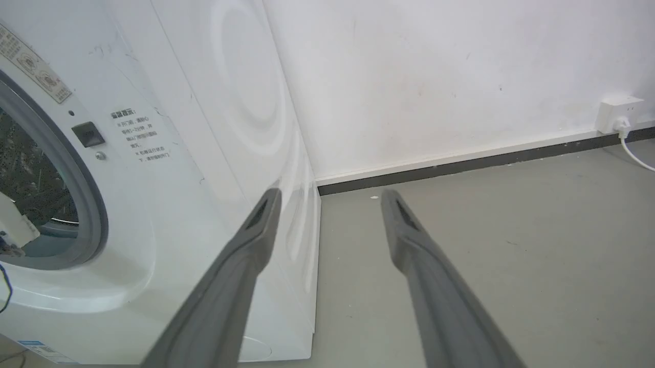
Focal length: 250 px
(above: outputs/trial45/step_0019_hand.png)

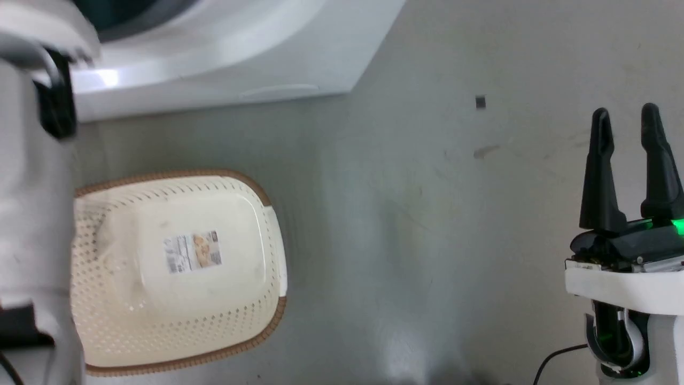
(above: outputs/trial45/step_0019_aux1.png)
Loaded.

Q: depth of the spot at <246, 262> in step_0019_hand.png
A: Approximately 0.075 m
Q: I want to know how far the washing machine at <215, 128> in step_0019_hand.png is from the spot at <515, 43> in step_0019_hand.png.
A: Approximately 0.752 m
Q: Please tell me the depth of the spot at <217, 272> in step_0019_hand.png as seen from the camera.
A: Approximately 0.071 m
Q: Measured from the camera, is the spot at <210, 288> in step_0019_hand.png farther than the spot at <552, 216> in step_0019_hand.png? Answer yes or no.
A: No
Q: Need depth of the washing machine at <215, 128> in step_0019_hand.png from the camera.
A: Approximately 0.268 m
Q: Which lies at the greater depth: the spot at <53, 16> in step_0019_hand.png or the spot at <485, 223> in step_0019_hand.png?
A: The spot at <485, 223> in step_0019_hand.png
